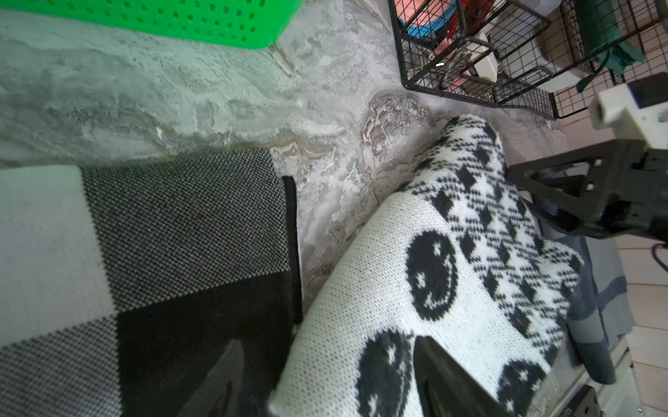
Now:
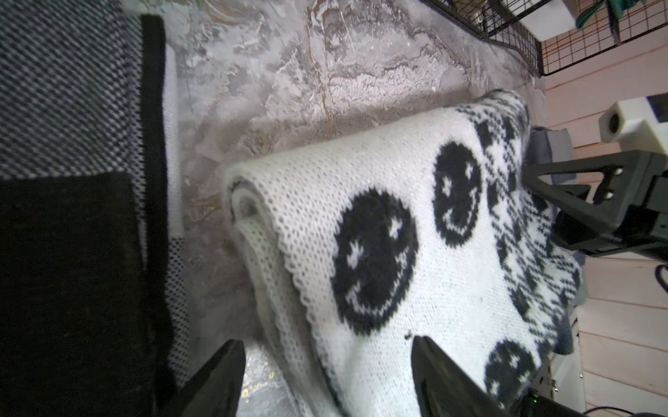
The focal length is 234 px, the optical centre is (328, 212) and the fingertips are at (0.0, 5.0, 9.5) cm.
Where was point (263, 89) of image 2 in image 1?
[337, 193]
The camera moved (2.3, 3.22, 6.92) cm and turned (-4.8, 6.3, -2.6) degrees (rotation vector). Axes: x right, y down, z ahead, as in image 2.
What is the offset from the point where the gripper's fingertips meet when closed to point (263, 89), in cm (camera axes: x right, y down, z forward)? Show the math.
Same point in image 1: (337, 193)
Lens distortion: small
Without the rotation = (337, 193) rotated by (4.8, -6.3, 2.6) degrees = (313, 173)
Disparity in y = 173 - 89 = 84 px
Pixels from centre = 173 - 212 = -39 px
Depth = (focal length * move down - pixels from centre * move ahead) / disparity = (234 * 3.22 - (-39) * 6.92) / 84 = (753.48 - (-269.88)) / 84 = 1023.36 / 84 = 12.2 cm
Right of the camera ~ -3.4 cm
Down from the camera ~ -6.0 cm
From the fingertips = (right, down, depth) - fingertips = (-3.4, -6.0, 12.2) - (0.0, 5.0, 9.5) = (-3.4, -11.0, 2.7) cm
Between the fingers? no
